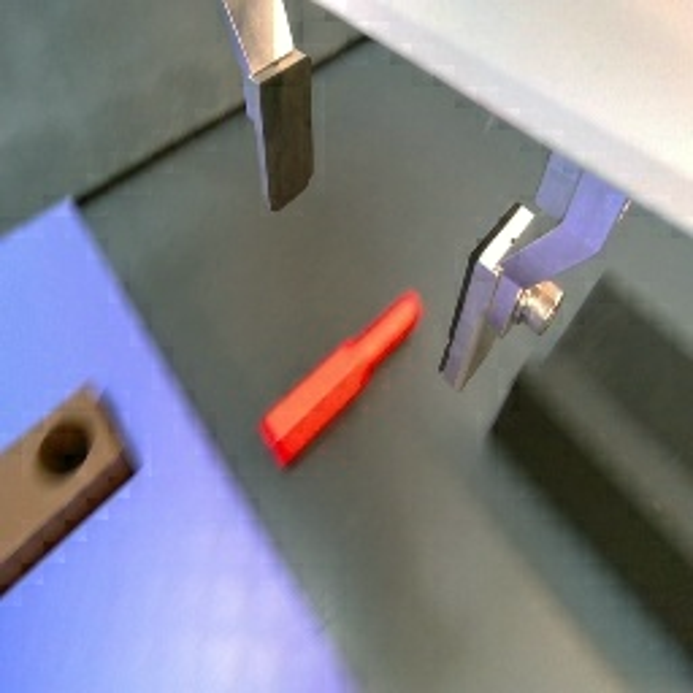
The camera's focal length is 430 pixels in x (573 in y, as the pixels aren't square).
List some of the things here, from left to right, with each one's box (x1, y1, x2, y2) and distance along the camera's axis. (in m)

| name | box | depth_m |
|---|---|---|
| brown block with hole | [0, 387, 135, 596] | 0.165 |
| blue board | [0, 203, 355, 693] | 0.141 |
| red plastic peg | [260, 290, 422, 468] | 0.216 |

